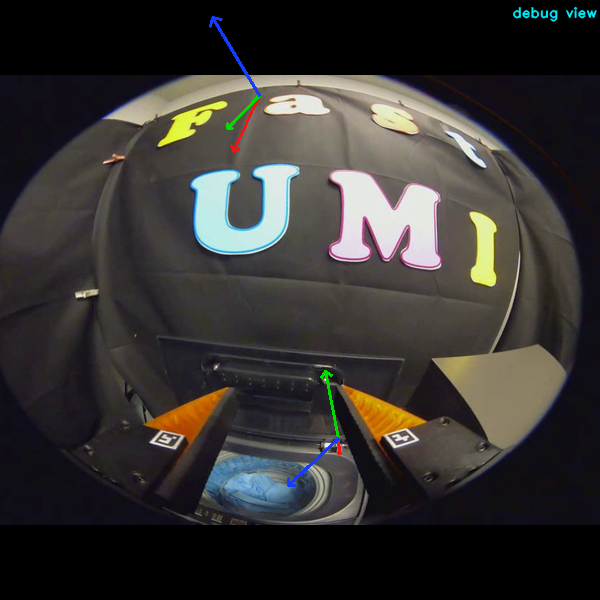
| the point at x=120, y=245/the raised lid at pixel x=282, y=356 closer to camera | raised lid at pixel x=282, y=356 |
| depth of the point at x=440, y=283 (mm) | 532 |
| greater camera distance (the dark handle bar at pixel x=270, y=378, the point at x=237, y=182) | point at x=237, y=182 |
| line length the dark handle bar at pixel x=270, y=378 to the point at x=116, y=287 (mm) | 770 |
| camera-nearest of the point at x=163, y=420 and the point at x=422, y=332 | point at x=163, y=420 |
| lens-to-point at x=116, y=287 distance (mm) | 559 |
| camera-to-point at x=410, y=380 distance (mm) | 623 |
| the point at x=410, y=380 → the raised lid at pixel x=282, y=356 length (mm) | 633 |
